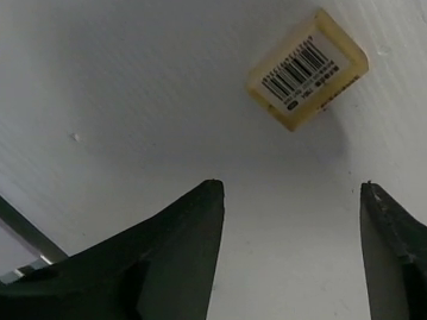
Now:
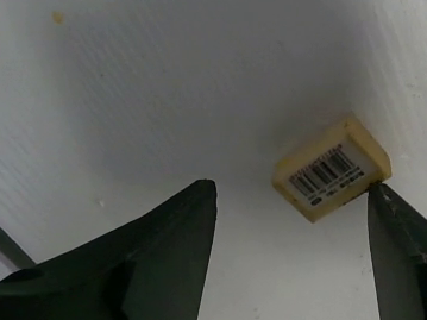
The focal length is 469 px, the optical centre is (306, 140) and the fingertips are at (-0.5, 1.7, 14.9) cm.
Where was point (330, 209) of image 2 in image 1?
[308, 114]
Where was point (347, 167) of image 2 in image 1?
[321, 62]
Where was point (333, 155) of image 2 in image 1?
[304, 49]
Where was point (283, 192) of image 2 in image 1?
[258, 98]
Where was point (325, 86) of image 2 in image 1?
out of view
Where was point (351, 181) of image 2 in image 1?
[326, 78]
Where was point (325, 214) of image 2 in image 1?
[303, 120]
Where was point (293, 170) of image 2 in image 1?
[265, 73]
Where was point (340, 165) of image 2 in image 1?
[313, 60]
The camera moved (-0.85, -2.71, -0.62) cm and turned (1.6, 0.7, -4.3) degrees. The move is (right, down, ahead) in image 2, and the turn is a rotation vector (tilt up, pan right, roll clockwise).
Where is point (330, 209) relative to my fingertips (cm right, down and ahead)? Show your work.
Match in image 1: (308, 114)
Lens distortion: small
Without the rotation = (308, 114) rotated by (-1.6, -0.7, 4.3) degrees = (304, 127)
Shift in y = 127 - 209 = -82 px
Pixels from centre = 127 - 140 = -13 px
Depth = (focal length × move down - pixels from centre × move ahead) / shift = (469 × (-2.71) - (-13) × (-0.62)) / (-82) = (-1270.99 - 8.06) / (-82) = -1279.05 / (-82) = 15.6 cm
Right of the camera = (x - centre x) × depth / focal length = (330 - 306) × 15.6 / 469 = 0.8 cm
Down from the camera = (y - centre y) × depth / focal length = (209 - 140) × 15.6 / 469 = 2.3 cm
Offset = (right, down, depth) - fingertips = (0.8, 2.3, 15.6) - (-0.5, 1.7, 14.9) = (1.3, 0.6, 0.7) cm
Between the fingers? yes
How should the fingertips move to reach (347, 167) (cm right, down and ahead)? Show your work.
Match in image 1: (321, 62)
Lens distortion: small
Without the rotation = (321, 62) rotated by (-1.6, -0.7, 4.3) degrees = (321, 77)
Shift in y = 77 - 167 = -90 px
Pixels from centre = 77 - 140 = -63 px
Depth = (focal length × move down - pixels from centre × move ahead) / shift = (469 × (-2.71) - (-63) × (-0.62)) / (-90) = (-1270.99 - 39.06) / (-90) = -1310.05 / (-90) = 14.6 cm
Right of the camera = (x - centre x) × depth / focal length = (347 - 306) × 14.6 / 469 = 1.3 cm
Down from the camera = (y - centre y) × depth / focal length = (167 - 140) × 14.6 / 469 = 0.8 cm
Offset = (right, down, depth) - fingertips = (1.3, 0.8, 14.6) - (-0.5, 1.7, 14.9) = (1.8, -0.9, -0.3) cm
Between the fingers? yes
